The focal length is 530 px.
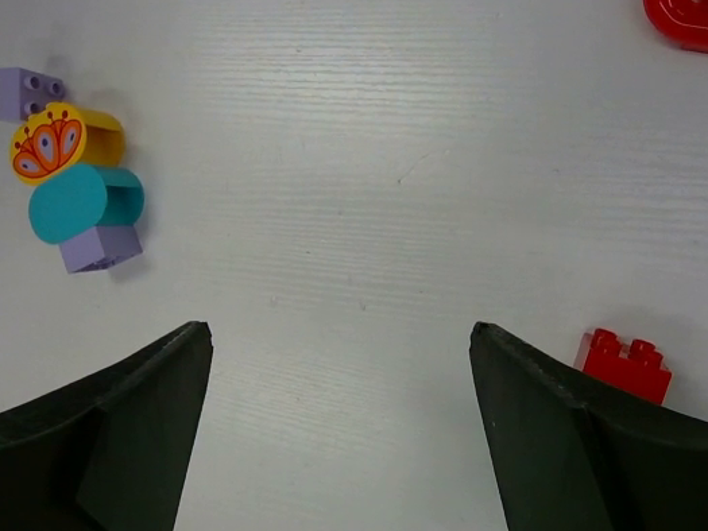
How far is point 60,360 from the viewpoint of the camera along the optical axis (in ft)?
1.168

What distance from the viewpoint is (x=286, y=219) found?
11.52 inches

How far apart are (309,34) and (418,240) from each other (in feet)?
0.407

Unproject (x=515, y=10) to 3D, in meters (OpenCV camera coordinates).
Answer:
(0.075, -0.119, 0.246)

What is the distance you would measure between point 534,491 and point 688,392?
0.178 m

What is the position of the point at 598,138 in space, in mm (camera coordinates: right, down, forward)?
(110, -57, 240)

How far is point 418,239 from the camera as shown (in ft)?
0.887

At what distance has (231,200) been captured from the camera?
0.303 meters

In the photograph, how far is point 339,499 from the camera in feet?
0.977

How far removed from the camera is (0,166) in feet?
1.177

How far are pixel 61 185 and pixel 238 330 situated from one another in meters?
0.133

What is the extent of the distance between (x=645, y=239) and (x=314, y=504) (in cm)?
22.2

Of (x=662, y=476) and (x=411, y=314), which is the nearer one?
(x=662, y=476)

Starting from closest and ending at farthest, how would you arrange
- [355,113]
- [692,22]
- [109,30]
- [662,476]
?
[662,476] → [692,22] → [355,113] → [109,30]

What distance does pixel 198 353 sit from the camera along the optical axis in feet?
0.457

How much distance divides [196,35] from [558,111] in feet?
0.666

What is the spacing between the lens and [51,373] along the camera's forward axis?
0.360m

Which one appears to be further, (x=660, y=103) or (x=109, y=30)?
(x=109, y=30)

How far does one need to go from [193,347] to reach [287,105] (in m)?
0.186

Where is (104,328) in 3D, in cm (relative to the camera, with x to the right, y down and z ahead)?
(-16.3, 4.1, 34.1)

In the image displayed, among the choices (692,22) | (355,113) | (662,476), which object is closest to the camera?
(662,476)

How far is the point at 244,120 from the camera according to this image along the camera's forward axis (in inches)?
11.64
